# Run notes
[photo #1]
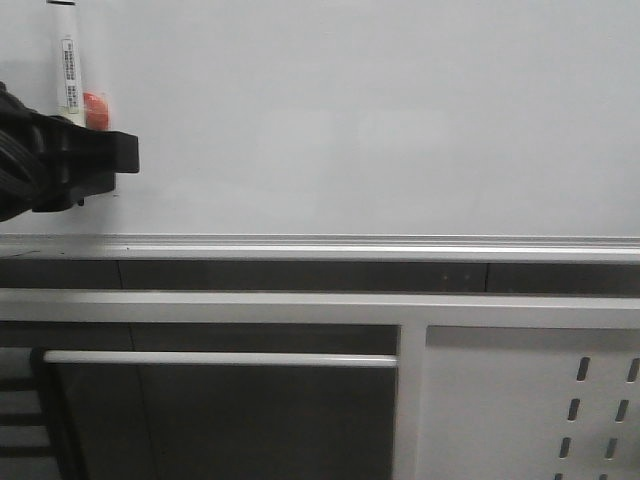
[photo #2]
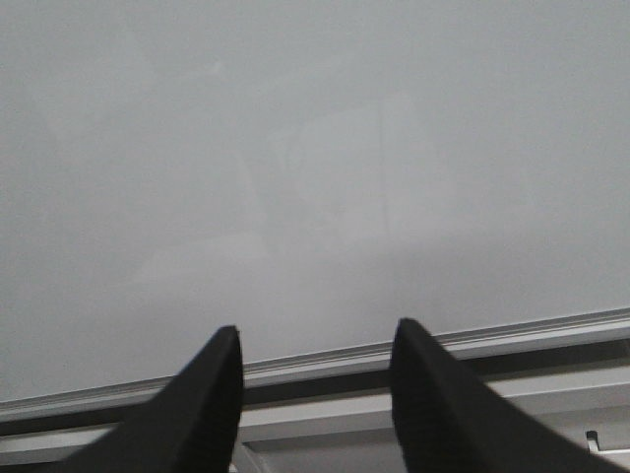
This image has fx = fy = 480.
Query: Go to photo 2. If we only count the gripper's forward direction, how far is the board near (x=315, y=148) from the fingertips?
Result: 0.166 metres
